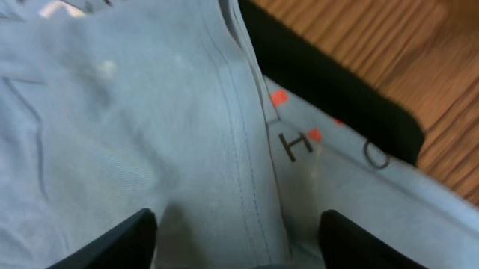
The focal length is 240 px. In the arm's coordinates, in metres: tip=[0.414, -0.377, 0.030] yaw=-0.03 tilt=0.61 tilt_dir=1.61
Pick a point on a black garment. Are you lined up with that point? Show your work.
Black garment: at (295, 64)
Where the gripper would land if lowered vertically: (239, 214)
Error right in the image ≈ 0.030 m
Error up in the image ≈ 0.079 m
Image right, in the arm's axes = (cos(yaw), sin(yaw)) = (cos(-0.03), sin(-0.03)) = (1.000, -0.030)
Image up, in the arm's axes = (-sin(yaw), cos(yaw)) = (0.030, 1.000)
Move = error right * image right + error up * image up = 0.030 * (1.000, -0.030) + 0.079 * (0.030, 1.000) = (0.032, 0.078) m
Target = tip + move = (0.414, -0.377) + (0.032, 0.078) = (0.446, -0.299) m
Distance to move = sqrt(0.032^2 + 0.078^2) = 0.084 m
Lined up (within 0.02 m)? 0.084 >= 0.02, so no
